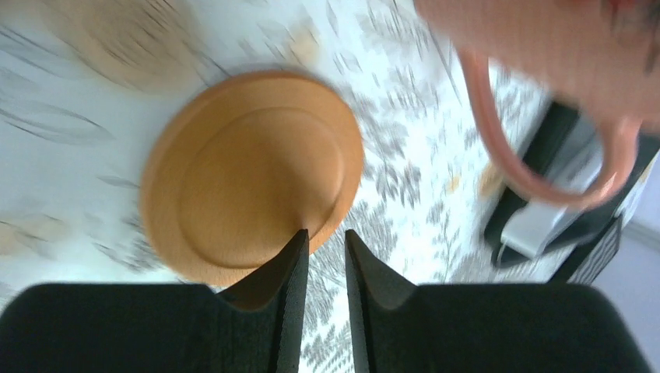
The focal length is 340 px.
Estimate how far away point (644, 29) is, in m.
0.07
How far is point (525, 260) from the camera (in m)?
0.33
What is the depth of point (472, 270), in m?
0.32
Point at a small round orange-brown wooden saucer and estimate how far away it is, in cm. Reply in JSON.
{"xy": [253, 171], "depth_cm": 12.4}
